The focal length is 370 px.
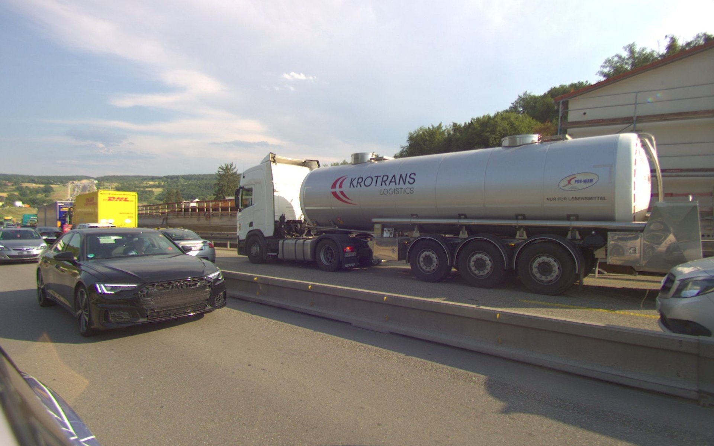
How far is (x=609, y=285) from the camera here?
303 inches

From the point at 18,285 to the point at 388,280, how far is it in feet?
31.5

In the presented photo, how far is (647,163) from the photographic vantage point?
6.79 m

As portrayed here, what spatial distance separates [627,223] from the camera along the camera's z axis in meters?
6.62

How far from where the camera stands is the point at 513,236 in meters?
9.36

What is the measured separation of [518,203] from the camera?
784 cm

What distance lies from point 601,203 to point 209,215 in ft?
111

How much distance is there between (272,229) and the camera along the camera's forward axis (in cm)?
1289

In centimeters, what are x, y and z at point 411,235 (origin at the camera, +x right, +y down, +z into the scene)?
(186, 41, 1141)

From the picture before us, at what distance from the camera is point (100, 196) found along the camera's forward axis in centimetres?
2705

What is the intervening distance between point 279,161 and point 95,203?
2102 centimetres

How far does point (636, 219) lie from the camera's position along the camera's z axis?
674 centimetres

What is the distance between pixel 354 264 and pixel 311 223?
4172 mm

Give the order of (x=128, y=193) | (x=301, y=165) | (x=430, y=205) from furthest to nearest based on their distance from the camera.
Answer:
(x=128, y=193), (x=301, y=165), (x=430, y=205)

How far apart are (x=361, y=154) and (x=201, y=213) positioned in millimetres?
29295

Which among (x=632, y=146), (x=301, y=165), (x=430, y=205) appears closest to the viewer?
(x=632, y=146)

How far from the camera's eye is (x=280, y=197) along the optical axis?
44.4 feet

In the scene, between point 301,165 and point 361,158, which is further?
point 301,165

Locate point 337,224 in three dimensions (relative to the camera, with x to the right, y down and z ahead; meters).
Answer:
(-0.44, 0.08, 11.71)

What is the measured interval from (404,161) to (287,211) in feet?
18.2

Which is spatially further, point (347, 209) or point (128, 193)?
point (128, 193)

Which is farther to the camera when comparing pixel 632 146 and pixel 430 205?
pixel 430 205

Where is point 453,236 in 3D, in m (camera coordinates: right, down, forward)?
(2.87, 0.41, 10.50)
